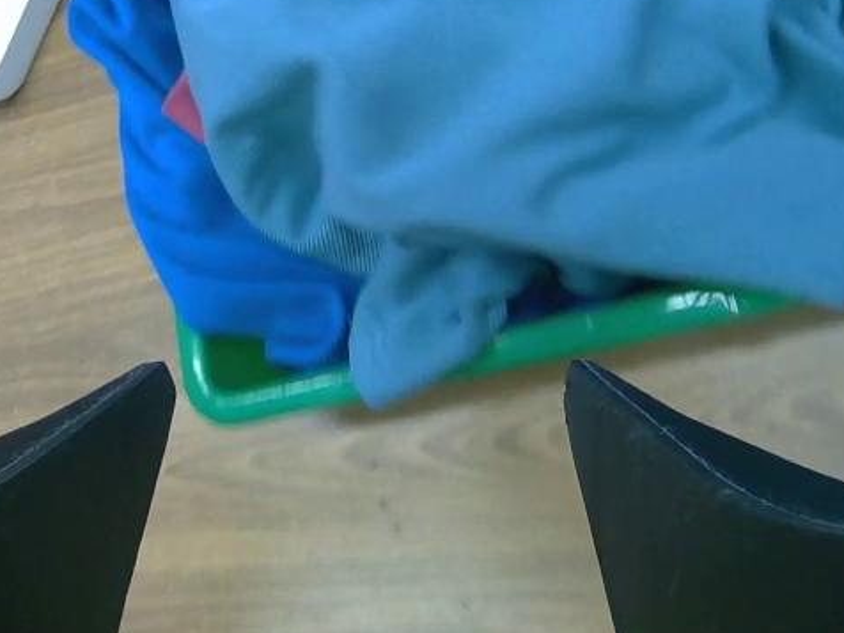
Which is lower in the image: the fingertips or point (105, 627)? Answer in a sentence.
In the image, point (105, 627) appears lower than the fingertips.
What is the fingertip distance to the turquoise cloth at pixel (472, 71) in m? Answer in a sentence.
The turquoise cloth at pixel (472, 71) is located 0.093 m from the end effector's fingertips.
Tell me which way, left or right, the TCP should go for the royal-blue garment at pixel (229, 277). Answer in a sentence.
Horizontally, the royal-blue garment at pixel (229, 277) is offset from the gripper to the left.
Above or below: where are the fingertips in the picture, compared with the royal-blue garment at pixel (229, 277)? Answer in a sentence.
In the picture, the fingertips are below the royal-blue garment at pixel (229, 277).
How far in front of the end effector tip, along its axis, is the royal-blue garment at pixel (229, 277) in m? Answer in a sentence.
The forward offset of the royal-blue garment at pixel (229, 277) from the gripper's fingertips along the approach axis is 0.081 m.
